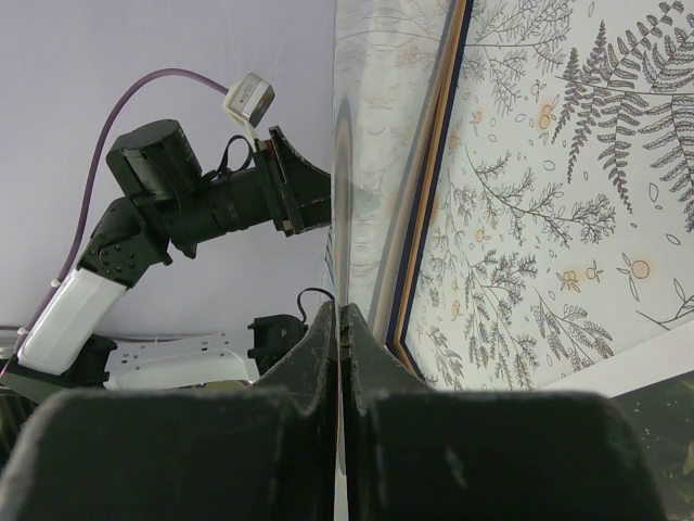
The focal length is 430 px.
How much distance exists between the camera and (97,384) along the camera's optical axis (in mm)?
526

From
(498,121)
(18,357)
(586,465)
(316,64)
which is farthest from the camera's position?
(316,64)

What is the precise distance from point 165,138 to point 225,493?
389 millimetres

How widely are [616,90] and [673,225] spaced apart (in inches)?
2.83

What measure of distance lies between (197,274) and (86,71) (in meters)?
0.403

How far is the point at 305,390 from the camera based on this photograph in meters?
0.077

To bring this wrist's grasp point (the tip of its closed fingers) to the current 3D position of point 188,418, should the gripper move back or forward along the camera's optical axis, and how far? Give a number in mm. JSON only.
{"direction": "back", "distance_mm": 116}

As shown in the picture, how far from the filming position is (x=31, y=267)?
2.617ft

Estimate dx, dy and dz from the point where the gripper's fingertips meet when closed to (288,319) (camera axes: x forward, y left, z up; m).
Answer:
(0.449, 0.077, -0.063)

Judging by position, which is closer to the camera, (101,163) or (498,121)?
(498,121)

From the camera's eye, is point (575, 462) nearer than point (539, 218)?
Yes

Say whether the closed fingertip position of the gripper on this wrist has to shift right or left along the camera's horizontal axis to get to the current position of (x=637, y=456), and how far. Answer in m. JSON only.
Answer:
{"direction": "right", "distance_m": 0.024}

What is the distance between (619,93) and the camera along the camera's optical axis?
19.7 cm

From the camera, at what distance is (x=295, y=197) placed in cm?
40.1

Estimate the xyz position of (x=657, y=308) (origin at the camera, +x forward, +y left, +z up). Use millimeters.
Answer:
(177, -131, -20)

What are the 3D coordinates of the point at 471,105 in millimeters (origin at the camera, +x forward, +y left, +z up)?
(330, -98, 122)

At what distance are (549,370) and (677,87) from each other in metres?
0.150

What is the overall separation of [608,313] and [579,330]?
0.021 meters

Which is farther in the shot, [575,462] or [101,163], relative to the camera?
[101,163]

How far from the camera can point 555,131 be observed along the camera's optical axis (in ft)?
0.782

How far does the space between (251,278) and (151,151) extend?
21.71 inches

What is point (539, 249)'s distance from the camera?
25.0cm

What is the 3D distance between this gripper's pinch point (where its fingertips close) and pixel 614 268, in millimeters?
138

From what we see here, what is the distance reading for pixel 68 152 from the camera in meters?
0.704

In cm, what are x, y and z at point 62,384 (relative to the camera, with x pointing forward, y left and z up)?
(49.5, 33.3, -14.4)

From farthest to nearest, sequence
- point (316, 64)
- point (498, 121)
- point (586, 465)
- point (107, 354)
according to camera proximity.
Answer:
point (316, 64) > point (107, 354) > point (498, 121) > point (586, 465)

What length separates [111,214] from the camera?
42.6cm
